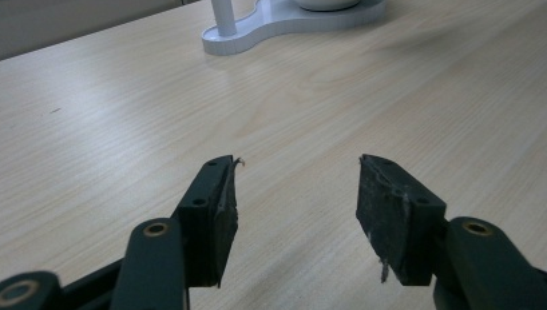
[request] Could you estimate how far the point at <494, 239> is from the camera?
[reply] I'd estimate 0.061 m.
[request] How far is the point at <425, 23> from where the picture was taken?
[reply] Its depth is about 0.320 m.
[request] What's the range from the camera to the point at <326, 147>?
[reply] Its depth is about 0.186 m.
[request] Say the depth of the point at <523, 86>.
[reply] Close to 0.220 m.
[request] am i right that the point at <34, 104> is further from camera than the point at <83, 179>
Write 1 for yes and 0 for no.
[reply] 1
[request] what depth is the point at <448, 269> at
[reply] Somewhere near 0.065 m.
[request] How far is it from the point at <34, 104> over to the point at <448, 269>?
[reply] Straight line: 0.333 m.
